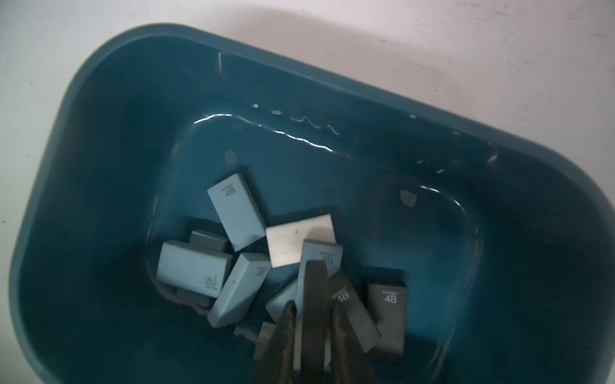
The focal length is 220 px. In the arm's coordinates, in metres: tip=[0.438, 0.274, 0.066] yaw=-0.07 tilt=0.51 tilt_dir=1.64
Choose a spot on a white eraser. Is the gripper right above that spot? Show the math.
White eraser: pixel (287, 235)
Spot straight below the gripper: (310, 313)
Offset right in the picture ≈ -0.020 m
Offset up in the picture ≈ 0.025 m
Picture right, in the arm's axes = (cos(yaw), sin(yaw)) = (cos(-0.07), sin(-0.07)) = (0.998, -0.070)
Picture up, in the arm's axes = (-sin(yaw), cos(yaw)) = (0.070, 0.998)
Move = offset right × picture right + offset up × picture up = -0.020 × (0.998, -0.070) + 0.025 × (0.070, 0.998) = (-0.018, 0.026) m
Goal = tip + move = (0.438, 0.274) + (-0.018, 0.026) = (0.420, 0.300) m
Length of the move = √((-0.018)² + 0.026²) = 0.032 m
Lined up (within 0.02 m)? 0.032 ≥ 0.02, so no
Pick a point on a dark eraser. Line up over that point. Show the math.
Dark eraser: pixel (342, 292)
Spot straight below the gripper: (310, 313)
Offset right in the picture ≈ 0.016 m
Offset up in the picture ≈ -0.001 m
Picture right, in the arm's axes = (cos(yaw), sin(yaw)) = (cos(-0.07), sin(-0.07)) = (0.998, -0.070)
Picture up, in the arm's axes = (-sin(yaw), cos(yaw)) = (0.070, 0.998)
Move = offset right × picture right + offset up × picture up = 0.016 × (0.998, -0.070) + (-0.001) × (0.070, 0.998) = (0.016, -0.002) m
Goal = tip + move = (0.438, 0.274) + (0.016, -0.002) = (0.454, 0.272) m
Length of the move = √(0.016² + (-0.002)²) = 0.016 m
Lined up before moving (within 0.02 m)? 0.016 < 0.02, so yes
